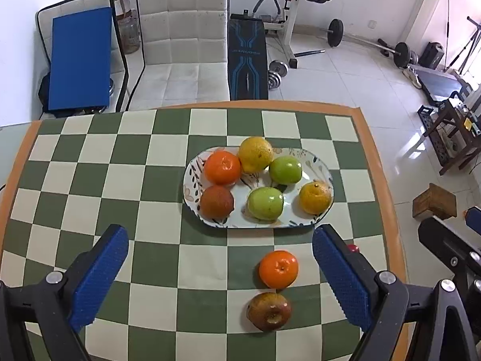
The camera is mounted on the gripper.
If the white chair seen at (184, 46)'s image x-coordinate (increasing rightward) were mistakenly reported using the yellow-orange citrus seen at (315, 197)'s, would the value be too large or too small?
too large
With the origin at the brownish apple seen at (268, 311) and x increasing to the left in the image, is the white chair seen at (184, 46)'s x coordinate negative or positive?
positive
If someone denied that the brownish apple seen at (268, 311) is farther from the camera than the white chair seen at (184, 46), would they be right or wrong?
right
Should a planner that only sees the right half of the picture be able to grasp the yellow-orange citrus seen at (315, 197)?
yes
